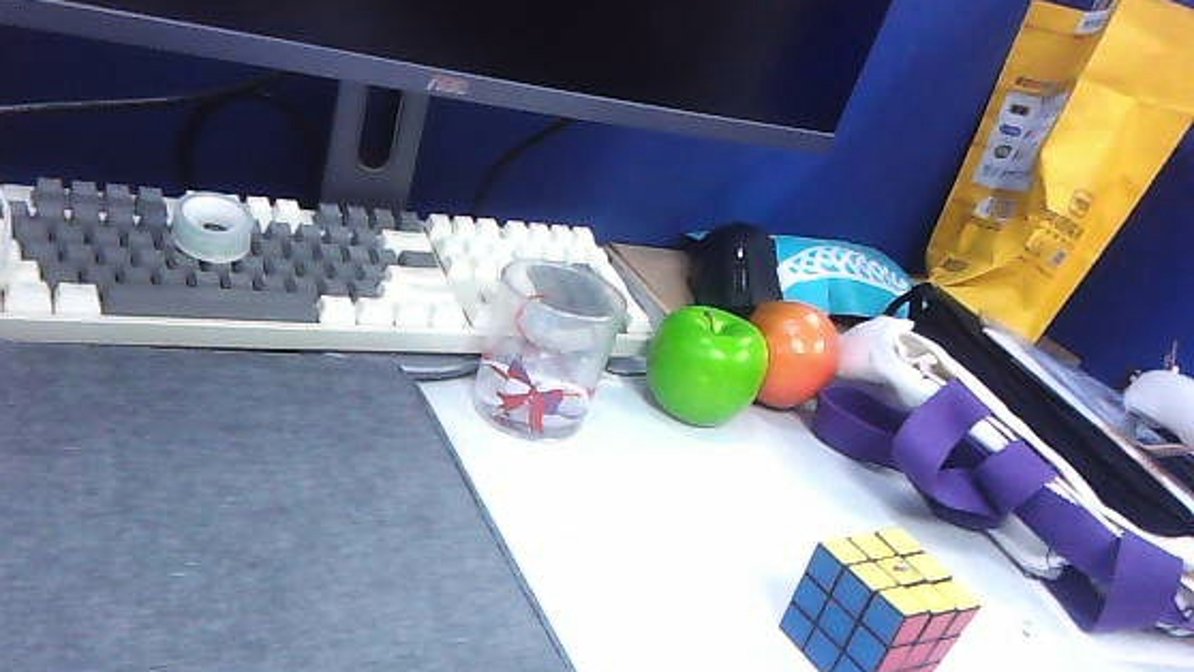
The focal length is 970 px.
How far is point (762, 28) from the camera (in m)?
0.634
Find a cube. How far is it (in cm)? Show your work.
Position in the image: (878, 613)
Edge pixels: (812, 557), (934, 668)
Apparent size = √((934 − 812)² + (668 − 557)²) = 165 px
Real size ≈ 8.0 cm
Distance = focal length × real size ÷ apparent size = 970 × 8.0 ÷ 165 = 47.0 cm
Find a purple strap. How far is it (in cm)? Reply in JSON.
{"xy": [1120, 583], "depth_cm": 54.9}
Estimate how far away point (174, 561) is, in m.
0.402
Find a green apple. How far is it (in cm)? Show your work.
Position in the image: (707, 358)
Edge pixels: (652, 345), (759, 388)
Apparent size = √((759 − 652)² + (388 − 345)²) = 115 px
Real size ≈ 7.6 cm
Distance = focal length × real size ÷ apparent size = 970 × 7.6 ÷ 115 = 64.1 cm
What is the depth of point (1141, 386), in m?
0.730
